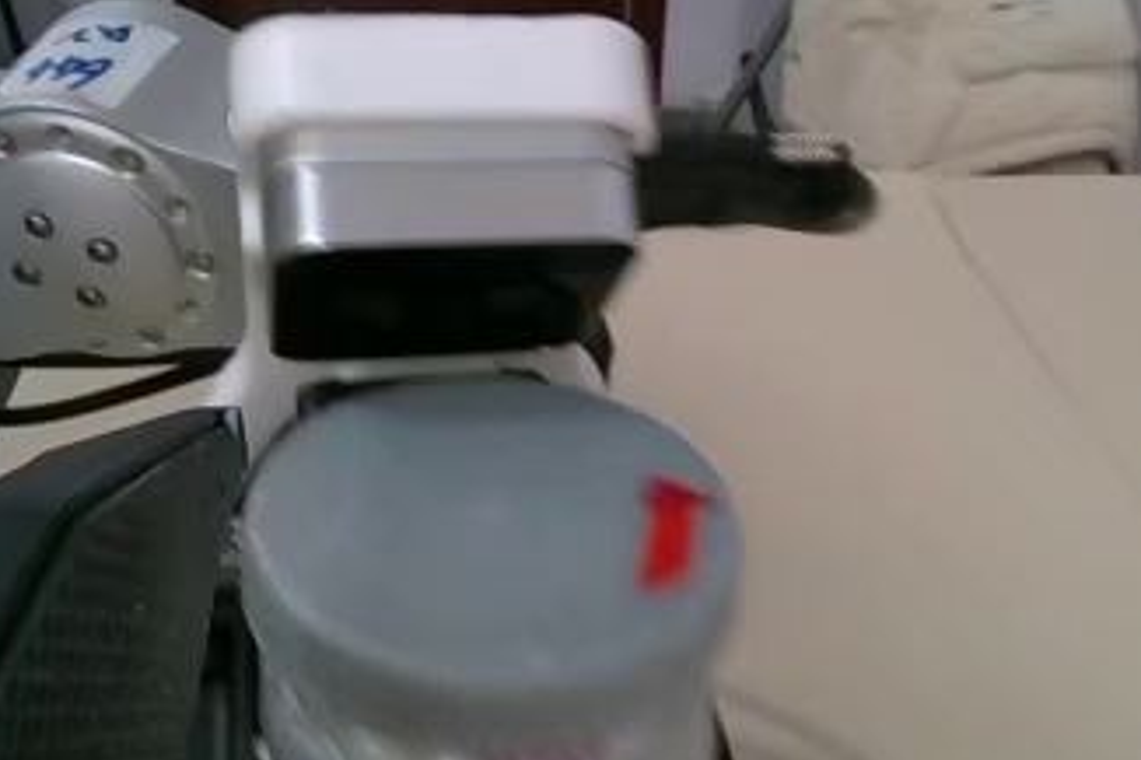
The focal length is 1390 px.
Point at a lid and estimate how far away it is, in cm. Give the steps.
Pixel: (498, 558)
Opposite edges: (245, 575), (741, 544)
Size in the image = sqrt((741 - 245)**2 + (575 - 544)**2) = 497 px
Real size ~ 4.3 cm
Distance = focal length * real size / size in the image = 1390 * 4.3 / 497 = 12.0 cm
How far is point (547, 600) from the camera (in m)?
0.112
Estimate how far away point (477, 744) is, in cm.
10.8
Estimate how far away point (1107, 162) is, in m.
1.213
